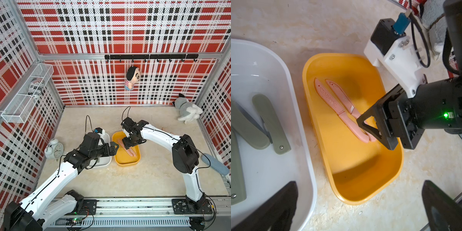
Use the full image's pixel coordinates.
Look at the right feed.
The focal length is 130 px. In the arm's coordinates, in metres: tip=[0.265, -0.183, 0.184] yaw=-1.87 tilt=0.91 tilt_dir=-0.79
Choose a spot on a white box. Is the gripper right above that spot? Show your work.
White box: pixel (232, 60)
Spot straight below the gripper: (310, 170)
Error right in the picture ≈ -0.129 m
Error up in the picture ≈ 0.143 m
Picture right, in the arm's axes = (cos(yaw), sin(yaw)) = (cos(-1.87), sin(-1.87)) = (-0.295, -0.956)
Picture up, in the arm's axes = (-sin(yaw), cos(yaw)) = (0.956, -0.295)
Move = error right · picture right + error up · picture up = -0.129 · (-0.295, -0.956) + 0.143 · (0.956, -0.295) = (0.175, 0.081) m
New position = tip + move = (0.265, -0.183) + (0.175, 0.081) = (0.440, -0.102) m
Length of the move = √(0.175² + 0.081²) = 0.193 m
Lined up (within 0.02 m)? 0.193 ≥ 0.02, so no
